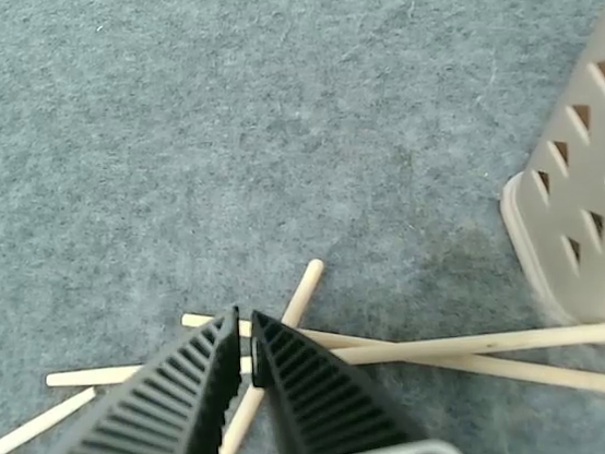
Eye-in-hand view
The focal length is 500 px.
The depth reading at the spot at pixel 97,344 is 6.9 inches.
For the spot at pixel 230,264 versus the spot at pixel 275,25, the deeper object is the spot at pixel 275,25.
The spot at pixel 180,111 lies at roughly 8.2 inches from the camera.
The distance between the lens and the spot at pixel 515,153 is 7.7 inches.
